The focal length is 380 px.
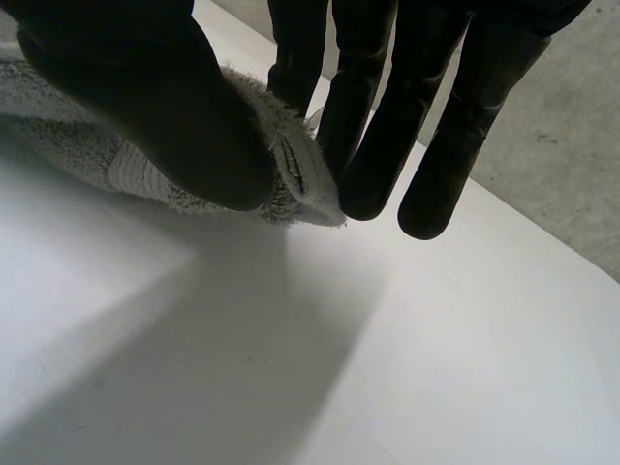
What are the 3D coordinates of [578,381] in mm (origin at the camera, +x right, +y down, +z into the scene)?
(202, 113, 281)

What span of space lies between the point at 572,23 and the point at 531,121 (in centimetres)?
12.9

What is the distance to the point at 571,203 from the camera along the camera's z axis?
1.883 ft

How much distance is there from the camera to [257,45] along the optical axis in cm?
64.4

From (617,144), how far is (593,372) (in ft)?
1.241

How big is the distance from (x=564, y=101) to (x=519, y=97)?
5.7 centimetres

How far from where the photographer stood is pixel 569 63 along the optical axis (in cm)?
51.7

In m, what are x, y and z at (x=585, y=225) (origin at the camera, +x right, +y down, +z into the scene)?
(0.425, -0.006, 0.576)

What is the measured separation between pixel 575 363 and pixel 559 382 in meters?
0.047

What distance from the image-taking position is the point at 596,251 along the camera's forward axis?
0.582 meters

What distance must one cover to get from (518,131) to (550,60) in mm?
100

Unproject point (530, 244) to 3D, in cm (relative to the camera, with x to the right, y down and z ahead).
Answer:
(28.1, 1.9, 47.6)

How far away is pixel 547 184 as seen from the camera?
22.77 inches

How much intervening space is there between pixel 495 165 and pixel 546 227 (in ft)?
0.420

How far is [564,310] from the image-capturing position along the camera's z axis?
36.7 centimetres

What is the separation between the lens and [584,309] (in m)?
0.399

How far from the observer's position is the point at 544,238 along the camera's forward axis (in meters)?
0.533

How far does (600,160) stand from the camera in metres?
0.539
